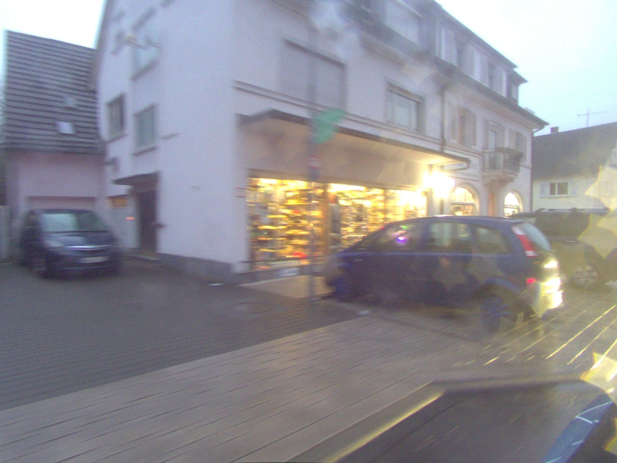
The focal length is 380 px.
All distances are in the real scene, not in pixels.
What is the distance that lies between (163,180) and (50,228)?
11.2ft

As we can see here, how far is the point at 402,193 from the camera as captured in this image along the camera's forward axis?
16.3 meters

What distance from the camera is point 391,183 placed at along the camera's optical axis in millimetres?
13126

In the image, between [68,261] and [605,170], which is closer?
[68,261]

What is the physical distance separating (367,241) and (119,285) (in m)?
5.24

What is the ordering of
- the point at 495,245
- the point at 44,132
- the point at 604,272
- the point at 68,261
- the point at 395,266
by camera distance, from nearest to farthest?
the point at 495,245 → the point at 395,266 → the point at 68,261 → the point at 604,272 → the point at 44,132

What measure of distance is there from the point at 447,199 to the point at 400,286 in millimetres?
10691

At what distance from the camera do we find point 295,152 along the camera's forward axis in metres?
9.94

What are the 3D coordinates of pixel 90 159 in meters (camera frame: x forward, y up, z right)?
(14.76, 2.79, -8.74)

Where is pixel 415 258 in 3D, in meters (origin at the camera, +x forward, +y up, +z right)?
(6.34, -0.42, 1.72)

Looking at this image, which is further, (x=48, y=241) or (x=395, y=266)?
(x=48, y=241)

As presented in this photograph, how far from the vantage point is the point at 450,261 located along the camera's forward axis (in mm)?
5982

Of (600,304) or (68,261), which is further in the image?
(68,261)

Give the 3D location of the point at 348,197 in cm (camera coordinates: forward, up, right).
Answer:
(1242, 104, 125)

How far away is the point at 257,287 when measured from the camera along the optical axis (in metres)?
8.06

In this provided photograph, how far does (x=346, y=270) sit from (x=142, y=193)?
861 cm

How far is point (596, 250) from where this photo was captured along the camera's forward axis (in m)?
9.19

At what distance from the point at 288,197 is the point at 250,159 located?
390cm

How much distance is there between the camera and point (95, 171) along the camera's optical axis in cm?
1490

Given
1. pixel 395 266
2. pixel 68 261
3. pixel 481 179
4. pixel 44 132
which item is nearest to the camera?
pixel 395 266

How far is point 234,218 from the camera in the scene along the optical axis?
8.67 m

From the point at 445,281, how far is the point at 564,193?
3647 centimetres

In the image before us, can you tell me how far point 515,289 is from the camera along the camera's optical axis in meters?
5.48
